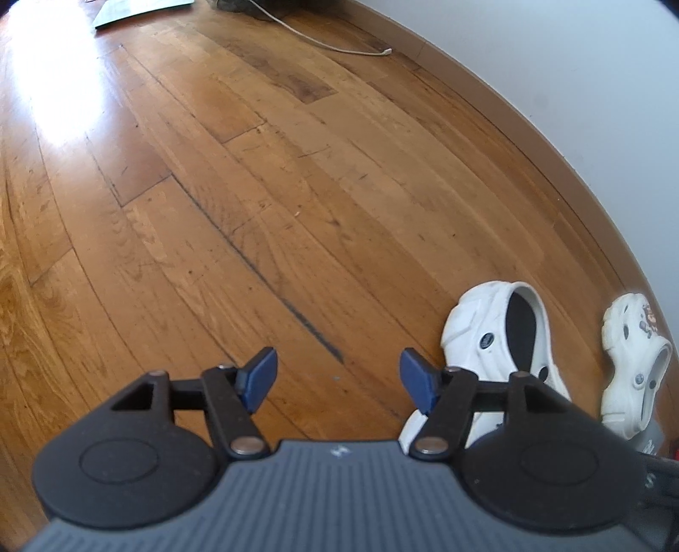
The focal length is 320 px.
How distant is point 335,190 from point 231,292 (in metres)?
0.14

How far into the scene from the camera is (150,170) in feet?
0.83

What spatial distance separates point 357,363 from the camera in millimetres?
242

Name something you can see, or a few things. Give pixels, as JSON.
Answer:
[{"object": "white clog", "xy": [500, 339]}, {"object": "wall", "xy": [573, 63]}, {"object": "white cable", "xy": [387, 52]}]

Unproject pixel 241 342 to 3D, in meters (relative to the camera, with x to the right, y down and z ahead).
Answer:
(-0.073, 0.046, 0.225)

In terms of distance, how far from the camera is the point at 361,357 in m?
0.24

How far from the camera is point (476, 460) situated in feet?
0.18

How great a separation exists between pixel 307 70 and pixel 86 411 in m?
0.48

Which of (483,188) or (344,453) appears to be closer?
(344,453)

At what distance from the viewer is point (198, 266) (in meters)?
0.24

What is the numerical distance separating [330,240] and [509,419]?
229 mm

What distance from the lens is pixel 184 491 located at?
1.72 inches

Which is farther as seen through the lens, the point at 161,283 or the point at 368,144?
the point at 368,144

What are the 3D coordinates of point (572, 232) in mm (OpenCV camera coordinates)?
(380, -79, 397)

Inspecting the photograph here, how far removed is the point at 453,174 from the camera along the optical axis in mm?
356

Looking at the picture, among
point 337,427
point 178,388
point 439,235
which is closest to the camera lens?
point 178,388

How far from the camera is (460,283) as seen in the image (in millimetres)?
297

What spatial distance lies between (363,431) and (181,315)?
168 millimetres
